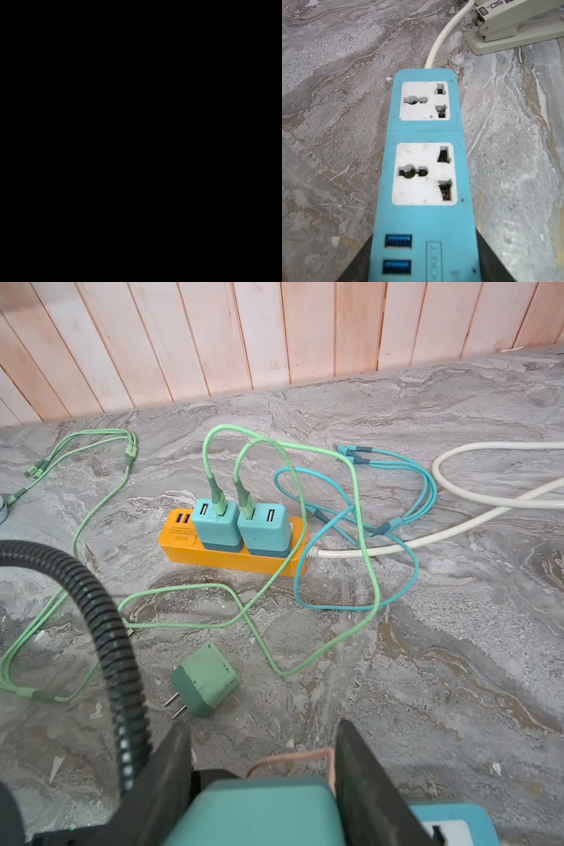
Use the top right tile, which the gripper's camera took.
the stapler at (x=528, y=27) depth estimate - 7.0 inches
3D distance between the stapler at (x=528, y=27) and the blue power strip at (x=428, y=131) - 7.1 inches
pixel (x=485, y=76) ↔ pixel (x=414, y=92) distance - 3.7 inches
camera depth of the blue power strip at (x=428, y=131) - 3.8 inches
depth order pixel (x=407, y=197) vs pixel (x=543, y=163) - farther - pixel (x=543, y=163)
depth reading for pixel (x=414, y=92) - 4.4 inches
